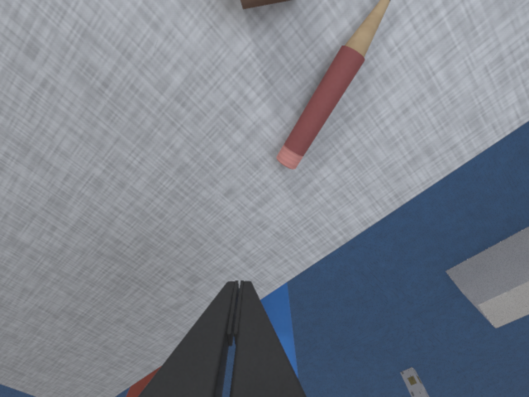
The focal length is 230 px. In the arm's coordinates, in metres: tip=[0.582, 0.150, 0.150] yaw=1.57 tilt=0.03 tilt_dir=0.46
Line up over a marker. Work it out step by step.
Marker: at (331, 88)
Spot straight below the gripper: (250, 186)
Offset right in the image: about 0.057 m
Offset up in the image: about 0.075 m
Image right, in the arm's axes = (cos(yaw), sin(yaw)) = (cos(1.57), sin(1.57)) = (0.001, 1.000)
Image up, in the arm's axes = (-sin(yaw), cos(yaw)) = (-1.000, 0.001)
Move = offset right * image right + offset up * image up = 0.057 * (0.001, 1.000) + 0.075 * (-1.000, 0.001) = (-0.075, 0.057) m
New position = tip + move = (0.582, 0.150) + (-0.075, 0.057) = (0.507, 0.207) m
Distance to move = sqrt((-0.075)^2 + 0.057^2) = 0.094 m
Lined up to begin with (within 0.02 m)? 0.094 >= 0.02, so no
